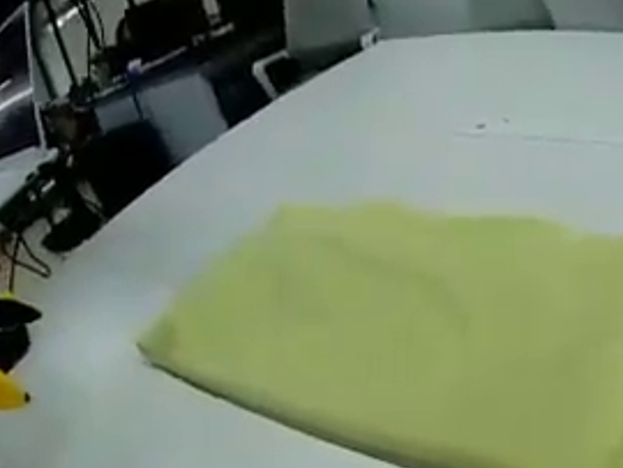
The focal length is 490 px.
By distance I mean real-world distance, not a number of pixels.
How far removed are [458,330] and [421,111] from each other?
441 millimetres

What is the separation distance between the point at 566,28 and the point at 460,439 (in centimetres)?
268.7

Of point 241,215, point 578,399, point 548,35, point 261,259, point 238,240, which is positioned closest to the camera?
point 578,399

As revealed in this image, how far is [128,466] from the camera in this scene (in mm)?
295

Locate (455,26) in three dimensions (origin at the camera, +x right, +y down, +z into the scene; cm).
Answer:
(70.7, -112.9, 235.5)

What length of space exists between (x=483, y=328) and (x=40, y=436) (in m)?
0.38

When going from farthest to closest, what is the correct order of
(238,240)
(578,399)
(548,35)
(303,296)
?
1. (548,35)
2. (238,240)
3. (303,296)
4. (578,399)

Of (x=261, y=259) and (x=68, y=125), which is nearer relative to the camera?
(x=261, y=259)

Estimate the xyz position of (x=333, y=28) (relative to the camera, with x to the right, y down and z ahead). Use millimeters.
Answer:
(65, -1036, 2310)

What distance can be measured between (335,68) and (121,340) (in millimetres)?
827

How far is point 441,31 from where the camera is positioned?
2406mm

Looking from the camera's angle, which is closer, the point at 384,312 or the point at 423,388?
the point at 423,388

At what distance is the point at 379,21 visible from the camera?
2550mm

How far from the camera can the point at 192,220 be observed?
593 millimetres

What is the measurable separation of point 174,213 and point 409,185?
32.0 centimetres

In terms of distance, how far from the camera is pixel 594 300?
0.27 meters

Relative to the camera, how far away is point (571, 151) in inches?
17.70

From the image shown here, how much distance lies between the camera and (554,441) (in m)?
0.20

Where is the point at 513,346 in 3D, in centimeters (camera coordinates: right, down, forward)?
(12.0, 6.7, 26.7)

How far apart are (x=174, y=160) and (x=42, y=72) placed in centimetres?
483.3

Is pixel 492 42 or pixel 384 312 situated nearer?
pixel 384 312

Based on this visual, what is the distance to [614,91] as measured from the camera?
56.2cm

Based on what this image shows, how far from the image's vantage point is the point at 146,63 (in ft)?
9.04
